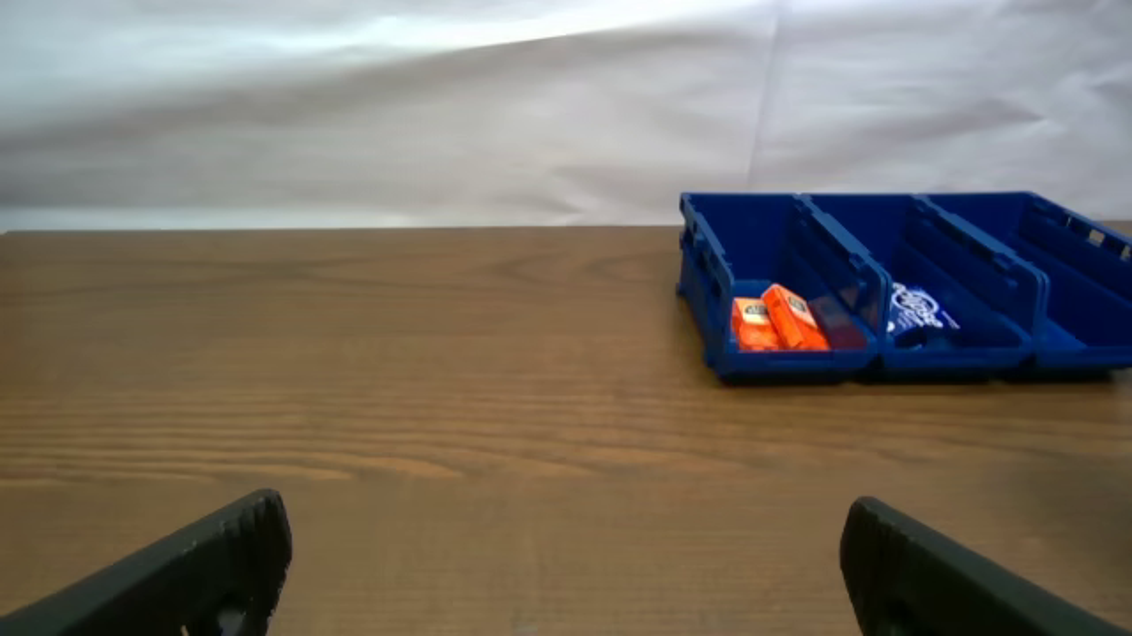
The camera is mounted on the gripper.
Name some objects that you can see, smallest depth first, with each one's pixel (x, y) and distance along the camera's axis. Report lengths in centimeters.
1. blue plastic bin: [994, 297]; 38.0 cm
2. dark blue snack package: [917, 320]; 39.5 cm
3. orange snack package: [791, 317]; 39.6 cm
4. orange snack package: [752, 327]; 41.0 cm
5. blue plastic bin: [1086, 265]; 41.1 cm
6. blue plastic bin: [731, 244]; 48.6 cm

